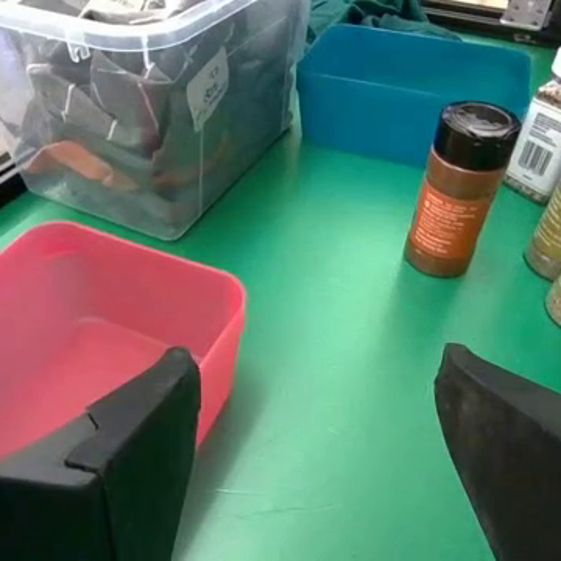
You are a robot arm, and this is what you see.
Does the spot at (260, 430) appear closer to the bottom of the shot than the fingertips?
yes
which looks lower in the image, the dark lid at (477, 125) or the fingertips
the fingertips
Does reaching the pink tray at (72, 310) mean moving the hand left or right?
left
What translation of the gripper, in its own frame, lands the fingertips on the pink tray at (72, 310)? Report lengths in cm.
left by 12.7, down by 6.0, forward by 17.8
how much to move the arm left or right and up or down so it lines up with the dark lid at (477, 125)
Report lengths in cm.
right by 10.4, up by 4.4
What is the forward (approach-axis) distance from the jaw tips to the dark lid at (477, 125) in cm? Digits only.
19.4
